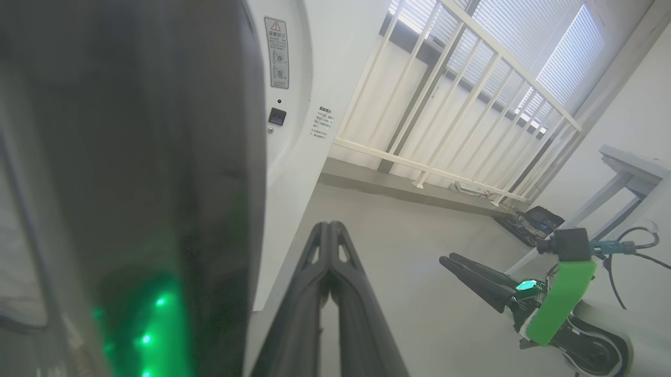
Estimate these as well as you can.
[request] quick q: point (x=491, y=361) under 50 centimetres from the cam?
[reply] nope
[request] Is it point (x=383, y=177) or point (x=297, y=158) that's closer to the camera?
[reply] Should be point (x=297, y=158).
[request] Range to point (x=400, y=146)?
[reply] Somewhere near 151.0 centimetres.
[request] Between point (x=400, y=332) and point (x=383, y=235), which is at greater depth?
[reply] That's point (x=383, y=235).
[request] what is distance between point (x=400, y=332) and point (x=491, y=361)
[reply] It's about 28.6 centimetres.
